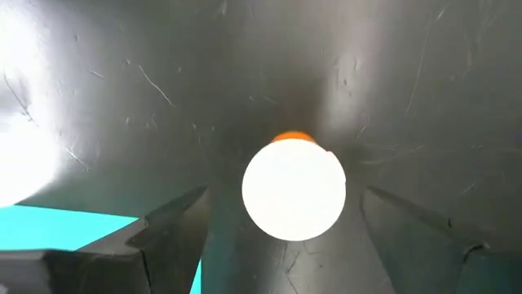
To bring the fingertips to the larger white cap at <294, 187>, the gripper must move 0.2 cm right, 0.6 cm up and 0.4 cm back.
